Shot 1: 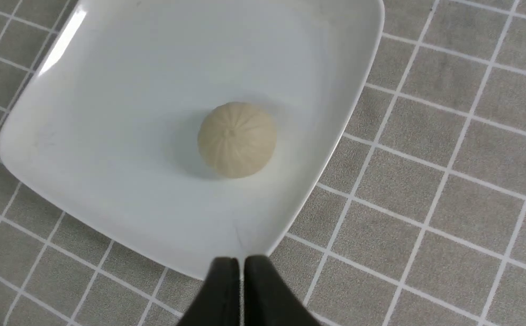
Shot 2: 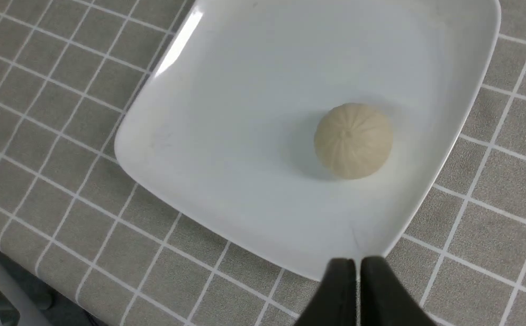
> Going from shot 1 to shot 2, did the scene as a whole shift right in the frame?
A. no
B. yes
B
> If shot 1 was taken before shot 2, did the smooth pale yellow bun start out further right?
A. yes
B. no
B
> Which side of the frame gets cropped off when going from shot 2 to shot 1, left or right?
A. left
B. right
A
